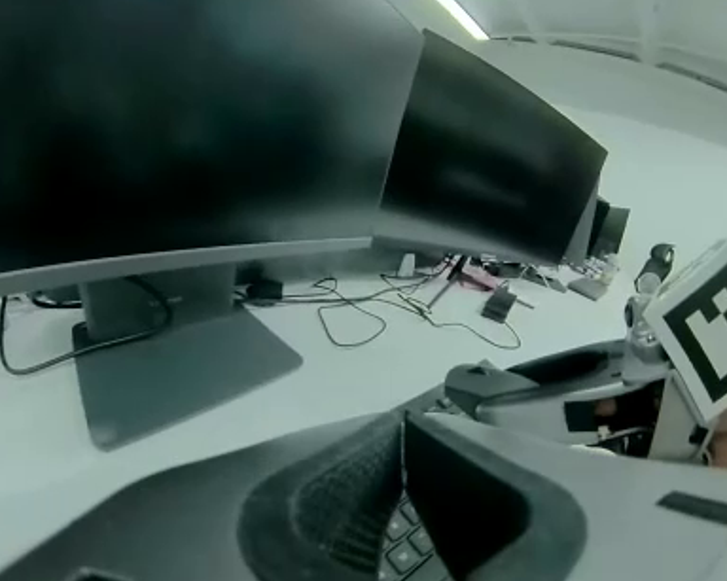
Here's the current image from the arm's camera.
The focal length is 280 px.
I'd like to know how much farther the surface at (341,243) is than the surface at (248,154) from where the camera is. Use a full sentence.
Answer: The distance from the camera to the surface at (341,243) minus the distance to the surface at (248,154) comes out to 14.8 cm.
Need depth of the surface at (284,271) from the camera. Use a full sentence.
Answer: The camera sees the surface at (284,271) at a depth of 47.7 cm.
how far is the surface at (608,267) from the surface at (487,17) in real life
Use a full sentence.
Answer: The 3D distance between the surface at (487,17) and the surface at (608,267) comes to 384.7 cm.
